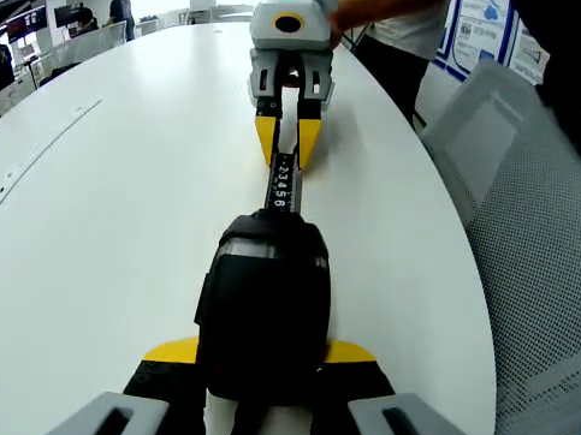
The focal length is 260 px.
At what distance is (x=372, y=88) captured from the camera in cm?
48.8

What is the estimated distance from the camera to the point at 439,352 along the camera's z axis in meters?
0.141

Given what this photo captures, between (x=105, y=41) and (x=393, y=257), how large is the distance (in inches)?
95.38

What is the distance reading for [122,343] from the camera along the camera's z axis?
0.393 ft

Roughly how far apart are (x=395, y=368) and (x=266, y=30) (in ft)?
0.953

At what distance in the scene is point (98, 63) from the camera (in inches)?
25.06

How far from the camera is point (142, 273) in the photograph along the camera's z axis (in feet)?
0.508

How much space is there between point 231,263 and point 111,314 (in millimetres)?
126

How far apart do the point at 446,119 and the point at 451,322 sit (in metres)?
0.315

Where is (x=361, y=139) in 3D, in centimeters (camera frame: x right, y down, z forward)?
(9.3, -10.1, 31.1)

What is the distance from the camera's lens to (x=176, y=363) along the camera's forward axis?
0.077m

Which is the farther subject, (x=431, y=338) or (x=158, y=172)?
(x=158, y=172)

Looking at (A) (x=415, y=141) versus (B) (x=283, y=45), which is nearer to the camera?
(B) (x=283, y=45)

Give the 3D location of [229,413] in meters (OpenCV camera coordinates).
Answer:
(-0.032, 0.109, 0.106)

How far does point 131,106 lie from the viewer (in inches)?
13.01

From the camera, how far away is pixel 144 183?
214 millimetres

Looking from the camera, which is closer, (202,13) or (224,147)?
(224,147)
